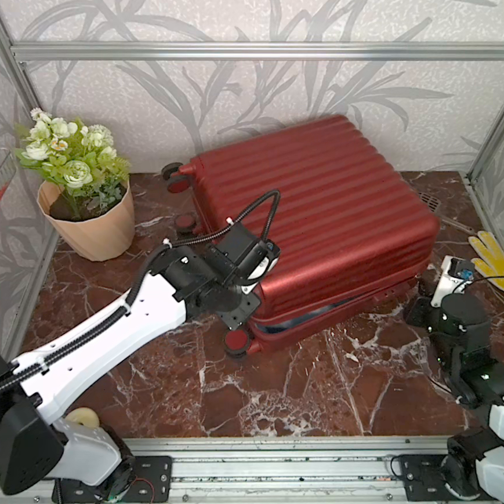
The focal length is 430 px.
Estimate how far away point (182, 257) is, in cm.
53.7
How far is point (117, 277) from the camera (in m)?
1.028
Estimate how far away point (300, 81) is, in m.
1.052
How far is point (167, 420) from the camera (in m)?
0.819
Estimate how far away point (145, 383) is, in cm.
86.4
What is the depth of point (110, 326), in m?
0.465
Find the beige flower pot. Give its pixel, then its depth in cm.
(95, 224), 91.2 cm
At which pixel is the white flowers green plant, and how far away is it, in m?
(92, 174), 0.870 m
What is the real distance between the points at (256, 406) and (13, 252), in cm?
66.3
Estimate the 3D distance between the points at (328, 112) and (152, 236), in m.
0.562
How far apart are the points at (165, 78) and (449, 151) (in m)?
0.807
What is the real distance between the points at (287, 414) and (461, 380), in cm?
34.7
